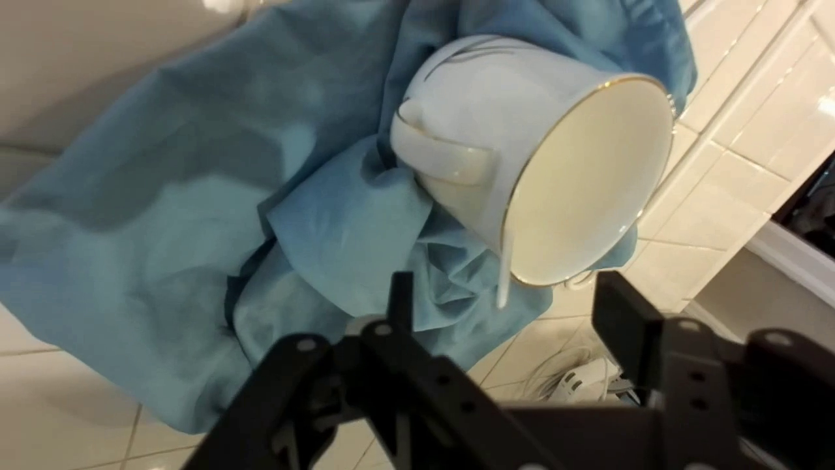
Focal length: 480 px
Question: I'm wondering whether the cup is less wide than 60 mm.
Answer: nope

Question: What is the depth value of the cup?
Answer: approximately 175 mm

